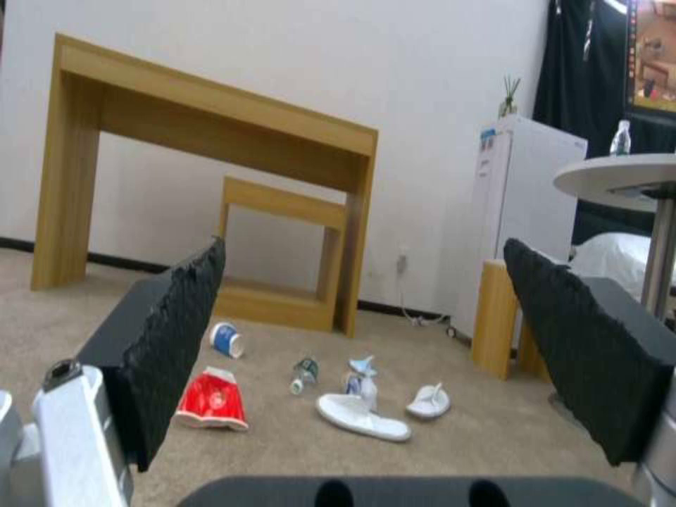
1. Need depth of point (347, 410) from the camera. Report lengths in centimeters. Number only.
96
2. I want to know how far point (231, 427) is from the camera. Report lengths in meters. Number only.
0.82
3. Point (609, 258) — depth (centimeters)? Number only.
244
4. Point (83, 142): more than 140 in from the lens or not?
No
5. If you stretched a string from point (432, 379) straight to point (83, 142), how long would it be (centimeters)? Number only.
180
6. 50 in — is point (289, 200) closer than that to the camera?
No
